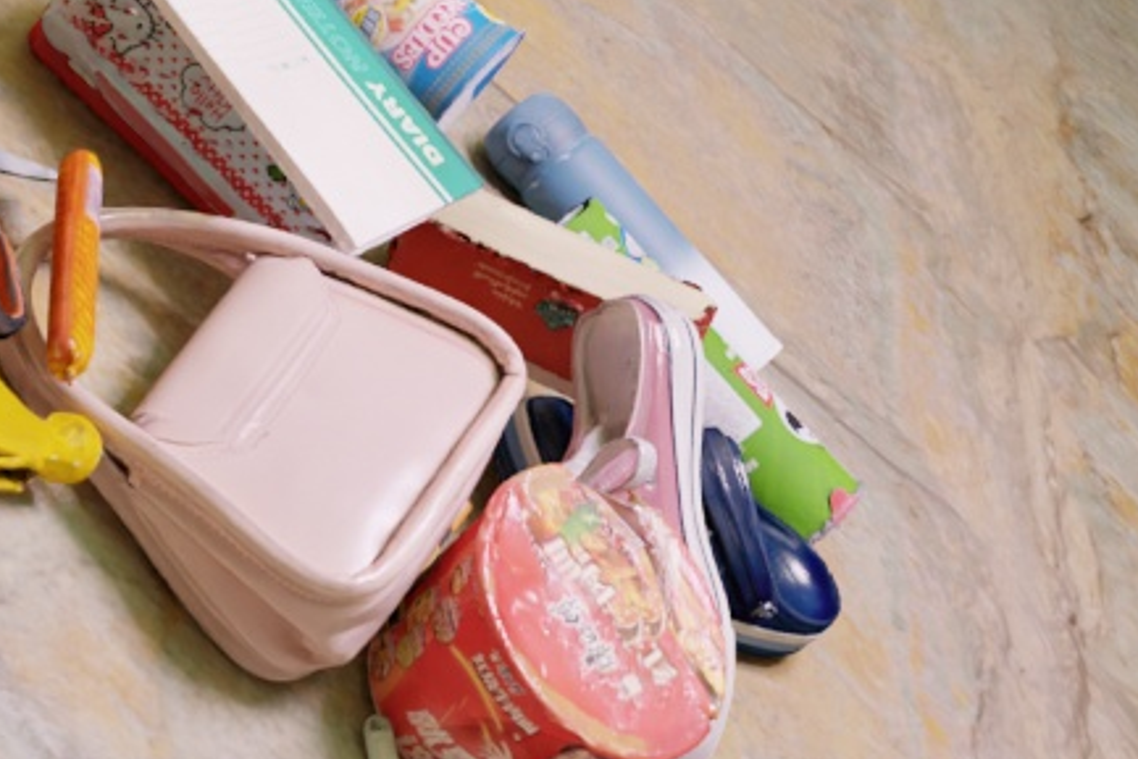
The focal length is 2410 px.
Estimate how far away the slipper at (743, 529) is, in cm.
128.9
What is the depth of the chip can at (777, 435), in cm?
141.9
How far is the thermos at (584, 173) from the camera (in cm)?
149.4
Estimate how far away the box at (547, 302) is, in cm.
129.9
